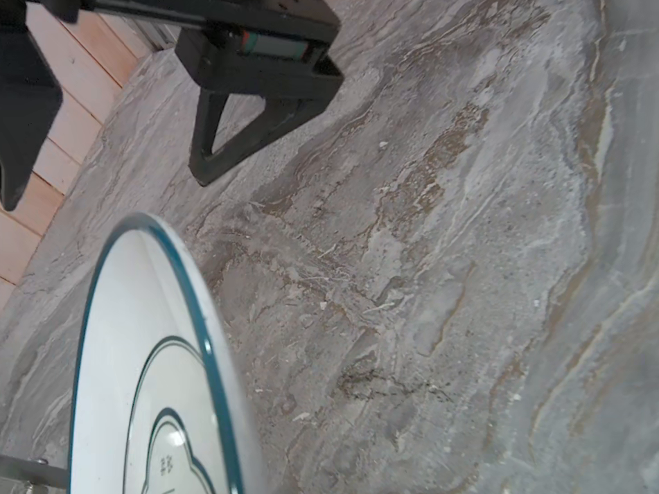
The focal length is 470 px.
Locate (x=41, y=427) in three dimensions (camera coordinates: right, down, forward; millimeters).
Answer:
(-278, 162, 407)

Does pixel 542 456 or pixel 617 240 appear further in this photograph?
pixel 617 240

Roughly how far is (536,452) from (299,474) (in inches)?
5.40

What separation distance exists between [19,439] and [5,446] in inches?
0.86

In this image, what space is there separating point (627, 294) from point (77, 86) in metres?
0.676

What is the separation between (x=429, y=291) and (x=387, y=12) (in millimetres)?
289

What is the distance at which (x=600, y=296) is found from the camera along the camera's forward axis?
273 millimetres

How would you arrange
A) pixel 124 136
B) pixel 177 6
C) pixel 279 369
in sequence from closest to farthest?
1. pixel 177 6
2. pixel 279 369
3. pixel 124 136

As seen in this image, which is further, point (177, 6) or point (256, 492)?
point (177, 6)

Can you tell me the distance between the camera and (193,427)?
130 mm

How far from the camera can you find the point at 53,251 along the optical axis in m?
0.547

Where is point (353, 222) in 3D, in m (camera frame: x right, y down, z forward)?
(0.016, -0.016, 0.371)

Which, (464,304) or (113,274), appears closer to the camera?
(113,274)

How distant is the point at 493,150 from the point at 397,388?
172 millimetres

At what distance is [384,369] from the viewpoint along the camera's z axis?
0.985ft

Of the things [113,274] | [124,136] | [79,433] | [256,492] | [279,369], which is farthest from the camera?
[124,136]

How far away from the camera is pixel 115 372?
17.5cm

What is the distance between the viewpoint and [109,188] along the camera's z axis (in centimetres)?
56.1

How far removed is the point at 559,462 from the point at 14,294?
597 millimetres

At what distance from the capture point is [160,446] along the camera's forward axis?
149mm

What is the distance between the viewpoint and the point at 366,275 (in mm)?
341

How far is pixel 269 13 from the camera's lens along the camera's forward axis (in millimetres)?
134

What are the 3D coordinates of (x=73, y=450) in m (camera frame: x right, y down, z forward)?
(-0.114, 0.085, 0.188)
